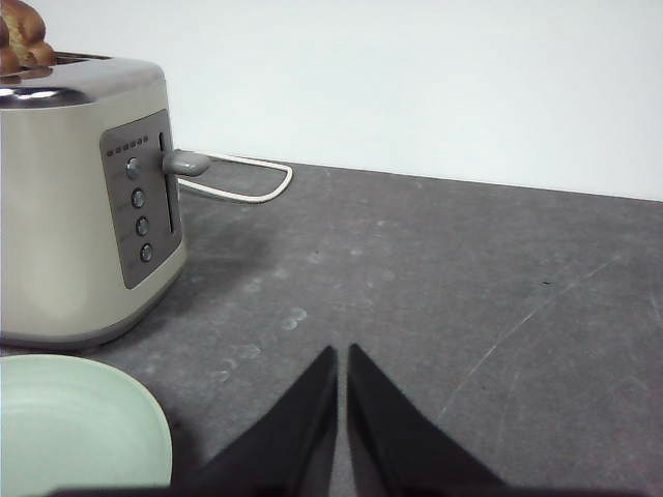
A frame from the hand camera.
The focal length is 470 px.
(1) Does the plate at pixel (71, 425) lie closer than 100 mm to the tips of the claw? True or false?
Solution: False
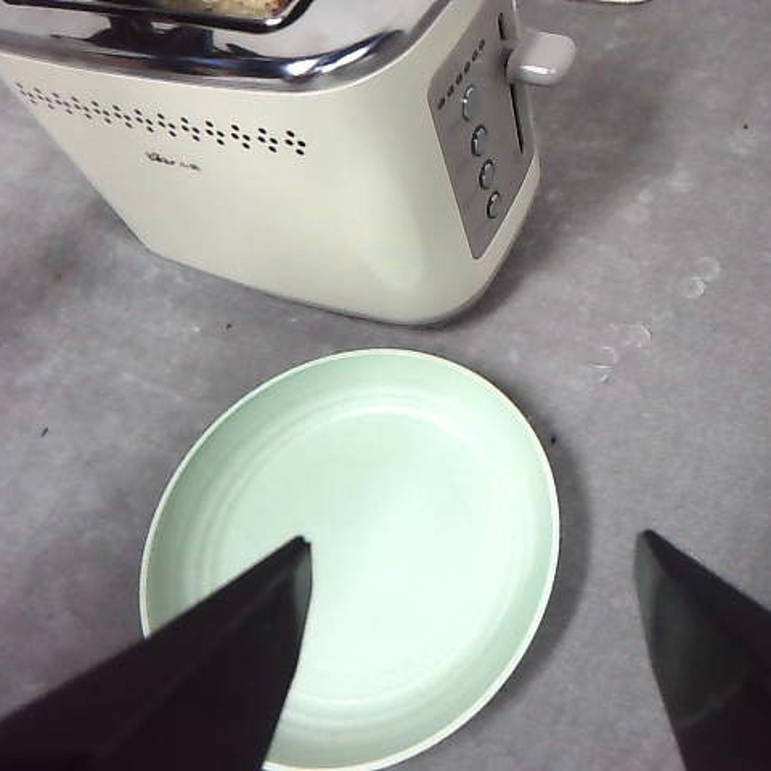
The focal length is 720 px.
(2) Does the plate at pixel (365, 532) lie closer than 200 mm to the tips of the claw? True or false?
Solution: False
